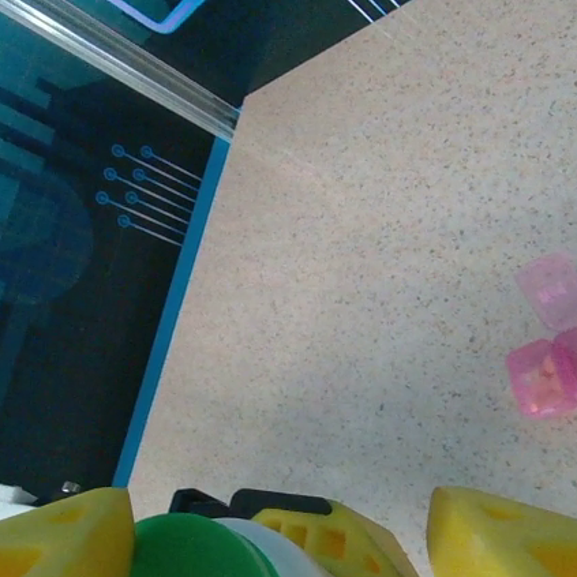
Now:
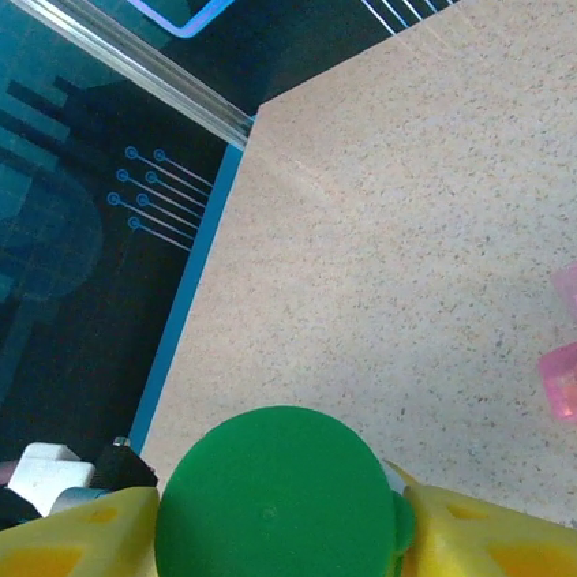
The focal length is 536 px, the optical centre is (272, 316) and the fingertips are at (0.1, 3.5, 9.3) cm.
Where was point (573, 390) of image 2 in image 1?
[540, 386]
